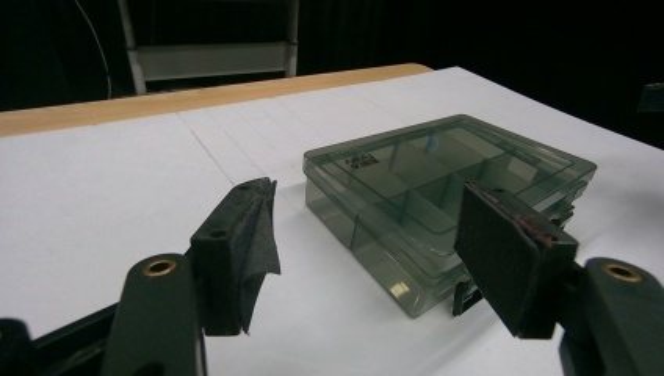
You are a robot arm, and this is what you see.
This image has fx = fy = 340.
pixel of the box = (x=437, y=195)
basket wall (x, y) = not in frame
